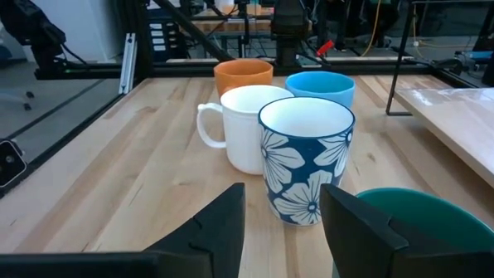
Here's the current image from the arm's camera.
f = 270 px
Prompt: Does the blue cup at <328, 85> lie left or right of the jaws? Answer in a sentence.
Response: To reach the blue cup at <328, 85>, the hand has to go right.

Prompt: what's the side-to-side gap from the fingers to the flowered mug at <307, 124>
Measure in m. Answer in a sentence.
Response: The sideways correction needed to align the end effector with the flowered mug at <307, 124> is 0.031 m to the right.

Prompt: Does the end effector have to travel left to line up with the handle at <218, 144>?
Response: Yes

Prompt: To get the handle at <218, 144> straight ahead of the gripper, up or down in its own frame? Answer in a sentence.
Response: In the tool frame, pointing straight at the handle at <218, 144> requires the gripper to move down.

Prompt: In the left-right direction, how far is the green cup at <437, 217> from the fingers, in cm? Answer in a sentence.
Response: The lateral shift required before the jaws line up with the green cup at <437, 217> is 8.7 cm to the right.

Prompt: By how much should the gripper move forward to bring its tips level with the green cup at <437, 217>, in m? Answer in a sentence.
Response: The remaining forward travel before the fingers are even with the green cup at <437, 217> is 0.033 m.

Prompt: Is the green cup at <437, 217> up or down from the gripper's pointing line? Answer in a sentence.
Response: For pointing at the green cup at <437, 217>, the required vertical shift in gripper coordinates is down.

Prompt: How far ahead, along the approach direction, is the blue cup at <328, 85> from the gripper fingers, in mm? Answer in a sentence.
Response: Along the tool axis, the blue cup at <328, 85> sits beyond the tool tip by 292 mm.

